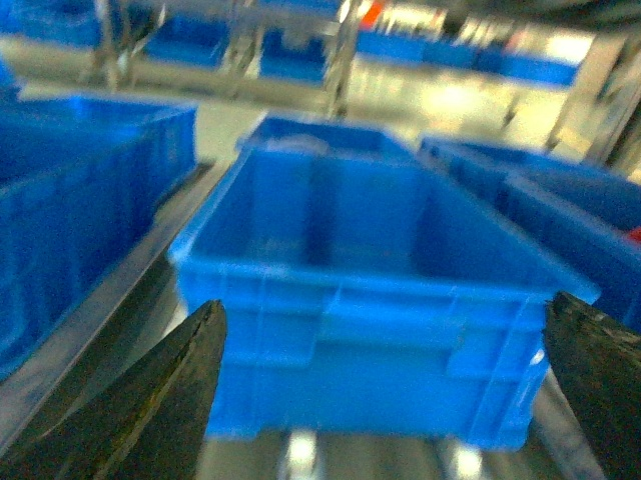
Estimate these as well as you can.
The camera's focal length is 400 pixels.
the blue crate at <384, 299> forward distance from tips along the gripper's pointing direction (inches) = 5.8
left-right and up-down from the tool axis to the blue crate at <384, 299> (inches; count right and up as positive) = [1.1, -3.9]
